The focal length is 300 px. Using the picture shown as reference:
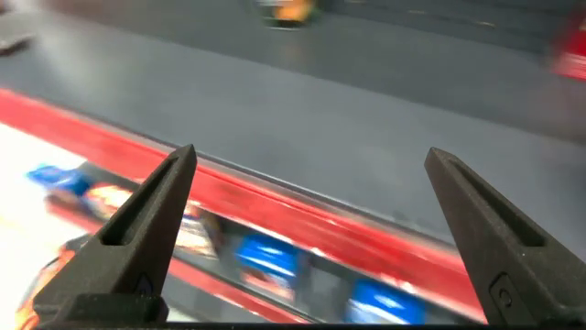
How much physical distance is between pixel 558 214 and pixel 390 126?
16.2cm

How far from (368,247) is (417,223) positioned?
0.153ft

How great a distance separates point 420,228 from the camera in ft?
0.792

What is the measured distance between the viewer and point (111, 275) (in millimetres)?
66

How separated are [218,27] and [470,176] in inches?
15.99

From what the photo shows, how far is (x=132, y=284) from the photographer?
7.1cm

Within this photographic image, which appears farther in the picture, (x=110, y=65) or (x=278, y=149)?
(x=110, y=65)

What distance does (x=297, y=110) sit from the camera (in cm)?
32.1

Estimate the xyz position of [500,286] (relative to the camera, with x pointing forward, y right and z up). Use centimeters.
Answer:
(7.9, 5.6, -3.2)

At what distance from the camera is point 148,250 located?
0.262ft

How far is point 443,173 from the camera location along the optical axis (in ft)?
0.363

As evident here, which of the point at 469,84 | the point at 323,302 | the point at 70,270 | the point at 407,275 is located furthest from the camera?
the point at 323,302

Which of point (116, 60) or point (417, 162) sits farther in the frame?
point (116, 60)

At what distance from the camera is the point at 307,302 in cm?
54.3

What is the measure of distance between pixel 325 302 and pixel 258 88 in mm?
406

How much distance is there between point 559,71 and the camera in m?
0.365

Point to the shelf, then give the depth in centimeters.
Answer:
[367, 119], 31.7 centimeters

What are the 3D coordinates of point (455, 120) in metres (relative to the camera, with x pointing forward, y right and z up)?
(0.321, 0.179, 0.050)
